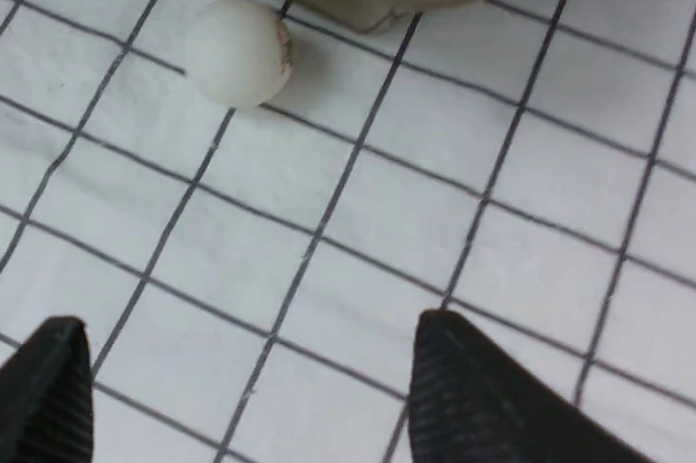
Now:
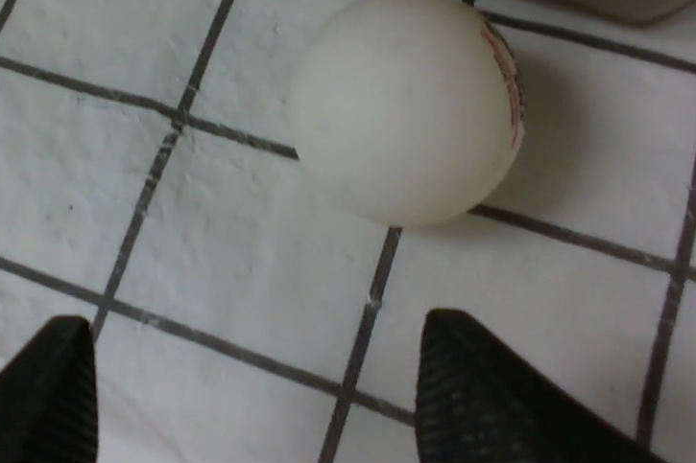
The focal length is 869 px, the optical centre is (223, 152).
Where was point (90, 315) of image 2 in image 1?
[68, 139]
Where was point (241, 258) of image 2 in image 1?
[150, 119]
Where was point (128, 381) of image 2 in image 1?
[85, 171]
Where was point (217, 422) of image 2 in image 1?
[129, 193]
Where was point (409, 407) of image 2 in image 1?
[223, 195]
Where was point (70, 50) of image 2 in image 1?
[69, 4]
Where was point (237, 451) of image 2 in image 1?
[137, 207]
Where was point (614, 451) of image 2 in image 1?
on the gripper
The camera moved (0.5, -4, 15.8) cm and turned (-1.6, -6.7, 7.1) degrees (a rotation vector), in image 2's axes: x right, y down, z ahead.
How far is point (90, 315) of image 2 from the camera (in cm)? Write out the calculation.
In image 1: (68, 139)
Lens distortion: small
With the camera's turn undone = (68, 139) rotated by (1.6, 6.7, -7.1) degrees = (169, 128)
Shift in y = 128 - 315 = -187 px
Pixels from centre = 128 - 152 = -24 px
Depth = (focal length * move down - pixels from centre * move ahead) / shift = (869 * (-4) - (-24) * 15.8) / (-187) = (-3476 - (-379.2)) / (-187) = -3096.8 / (-187) = 16.6 cm
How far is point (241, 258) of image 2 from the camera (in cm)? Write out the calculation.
In image 1: (150, 119)
Lens distortion: small
With the camera's turn undone = (150, 119) rotated by (1.6, 6.7, -7.1) degrees = (247, 98)
Shift in y = 98 - 258 = -160 px
Pixels from centre = 98 - 152 = -54 px
Depth = (focal length * move down - pixels from centre * move ahead) / shift = (869 * (-4) - (-54) * 15.8) / (-160) = (-3476 - (-853.2)) / (-160) = -2622.8 / (-160) = 16.4 cm
